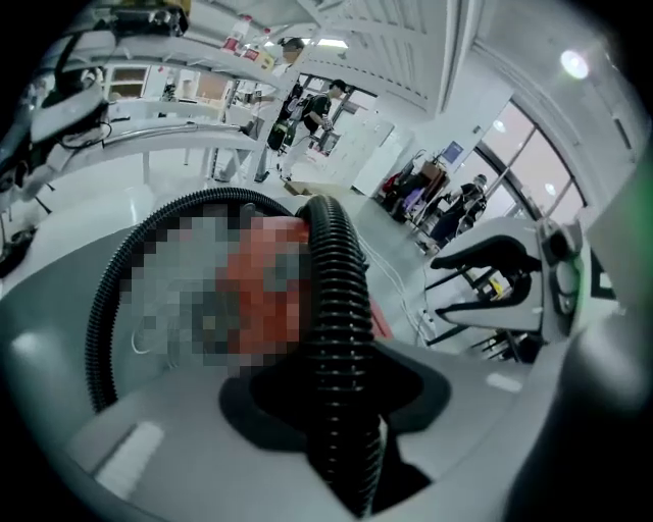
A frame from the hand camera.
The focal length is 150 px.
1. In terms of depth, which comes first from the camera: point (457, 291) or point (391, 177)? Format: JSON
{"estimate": "point (457, 291)"}
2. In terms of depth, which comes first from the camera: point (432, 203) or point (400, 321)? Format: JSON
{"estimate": "point (400, 321)"}
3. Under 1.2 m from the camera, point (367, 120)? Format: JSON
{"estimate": false}
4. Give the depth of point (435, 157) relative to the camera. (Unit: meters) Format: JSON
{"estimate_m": 2.38}
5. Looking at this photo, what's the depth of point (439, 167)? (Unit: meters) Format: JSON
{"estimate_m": 2.44}
